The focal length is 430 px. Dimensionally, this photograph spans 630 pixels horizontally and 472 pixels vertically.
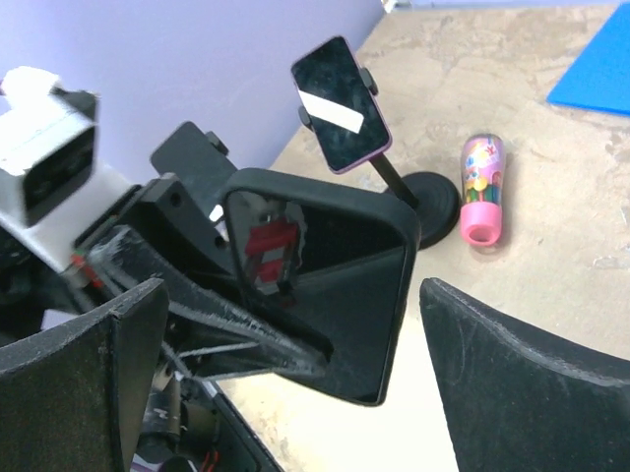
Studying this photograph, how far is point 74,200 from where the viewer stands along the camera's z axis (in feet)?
0.647

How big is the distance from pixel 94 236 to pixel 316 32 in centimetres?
69.3

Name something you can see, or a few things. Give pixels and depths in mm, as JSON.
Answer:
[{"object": "phone", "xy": [346, 285], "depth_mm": 172}]

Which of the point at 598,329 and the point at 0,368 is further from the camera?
the point at 598,329

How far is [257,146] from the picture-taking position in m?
0.777

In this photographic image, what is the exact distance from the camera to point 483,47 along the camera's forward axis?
2.086 feet

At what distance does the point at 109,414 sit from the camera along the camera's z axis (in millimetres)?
101

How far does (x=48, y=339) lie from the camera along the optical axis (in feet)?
0.290

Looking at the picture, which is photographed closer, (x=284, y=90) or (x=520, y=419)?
(x=520, y=419)

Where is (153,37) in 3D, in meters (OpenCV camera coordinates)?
(-0.236, -0.288, 0.612)

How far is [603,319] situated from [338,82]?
0.339 meters

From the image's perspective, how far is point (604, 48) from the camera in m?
0.519

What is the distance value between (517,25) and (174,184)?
0.608m

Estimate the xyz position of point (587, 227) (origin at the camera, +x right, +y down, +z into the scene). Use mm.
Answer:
(272, -8, 436)

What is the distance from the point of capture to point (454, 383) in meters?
0.119

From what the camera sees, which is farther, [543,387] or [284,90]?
[284,90]

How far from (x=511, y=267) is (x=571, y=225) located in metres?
0.072

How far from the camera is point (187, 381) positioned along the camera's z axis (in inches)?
24.10
